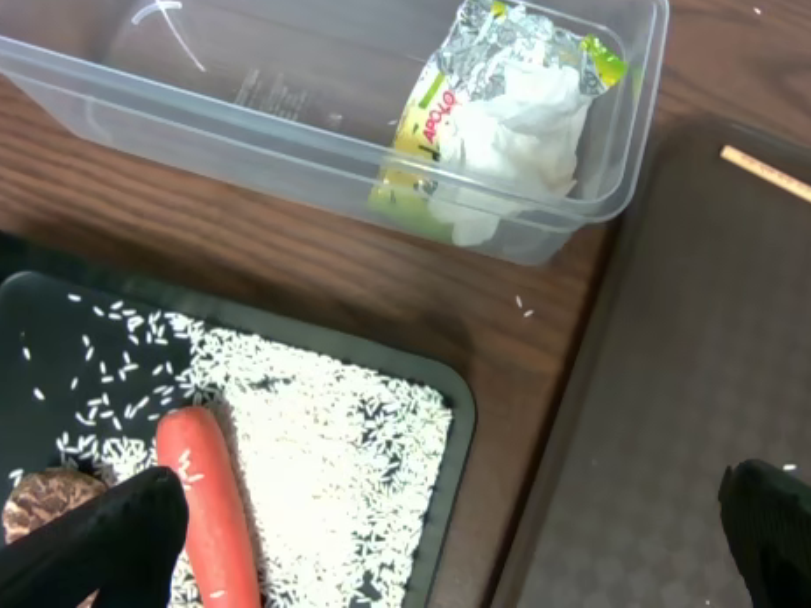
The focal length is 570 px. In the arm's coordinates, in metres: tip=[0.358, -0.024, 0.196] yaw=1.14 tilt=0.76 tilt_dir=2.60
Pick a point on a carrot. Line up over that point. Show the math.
Carrot: pixel (193, 452)
Where the gripper would land: (411, 478)
Offset right in the picture ≈ -0.099 m
Offset up in the picture ≈ 0.010 m
Picture right, in the arm's axes = (cos(yaw), sin(yaw)) = (cos(1.14), sin(1.14)) = (0.418, 0.909)
Picture up, in the arm's axes = (-sin(yaw), cos(yaw)) = (-0.909, 0.418)
Move = offset right * picture right + offset up * picture up = -0.099 * (0.418, 0.909) + 0.010 * (-0.909, 0.418) = (-0.050, -0.086) m
New position = tip + move = (0.358, -0.024) + (-0.050, -0.086) = (0.308, -0.110) m
Length of the move = sqrt((-0.050)^2 + (-0.086)^2) = 0.099 m
Lined up before moving (within 0.02 m)? 0.099 >= 0.02, so no
